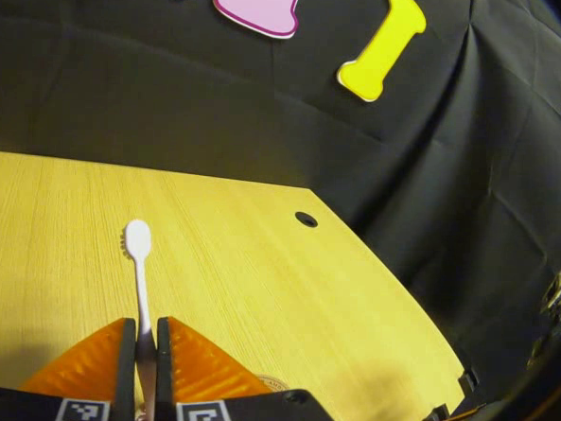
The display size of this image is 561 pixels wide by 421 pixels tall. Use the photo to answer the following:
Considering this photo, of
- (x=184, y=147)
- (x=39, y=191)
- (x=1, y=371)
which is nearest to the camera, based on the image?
(x=1, y=371)

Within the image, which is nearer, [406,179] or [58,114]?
[58,114]

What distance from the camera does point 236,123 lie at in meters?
0.497

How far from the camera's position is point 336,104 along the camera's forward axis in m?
0.582

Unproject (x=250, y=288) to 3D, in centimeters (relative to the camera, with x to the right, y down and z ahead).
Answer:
(-3.3, 11.0, 37.2)

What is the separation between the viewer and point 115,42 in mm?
280

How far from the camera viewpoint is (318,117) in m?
0.586

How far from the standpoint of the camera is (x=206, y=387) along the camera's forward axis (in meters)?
0.084

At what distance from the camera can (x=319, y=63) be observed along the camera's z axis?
48.2 cm

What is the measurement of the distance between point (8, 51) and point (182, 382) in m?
0.415

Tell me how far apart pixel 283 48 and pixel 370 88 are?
0.261 m

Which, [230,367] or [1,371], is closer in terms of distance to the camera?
[230,367]

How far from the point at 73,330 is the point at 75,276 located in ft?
0.230

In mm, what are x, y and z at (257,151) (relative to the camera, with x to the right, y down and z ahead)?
(-41, -127, 579)

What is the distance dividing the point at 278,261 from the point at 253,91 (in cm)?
30.2

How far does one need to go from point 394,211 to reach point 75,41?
2.979ft

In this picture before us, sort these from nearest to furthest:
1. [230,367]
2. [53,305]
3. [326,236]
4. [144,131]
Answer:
[230,367]
[53,305]
[144,131]
[326,236]

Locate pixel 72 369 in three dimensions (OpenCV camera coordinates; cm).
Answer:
(-6.4, 6.7, 7.5)

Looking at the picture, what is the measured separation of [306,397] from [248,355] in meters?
0.233

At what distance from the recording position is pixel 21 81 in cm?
24.3

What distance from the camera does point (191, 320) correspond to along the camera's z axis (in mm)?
283

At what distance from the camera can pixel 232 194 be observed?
56.0 centimetres

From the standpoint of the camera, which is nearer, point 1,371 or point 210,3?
point 1,371
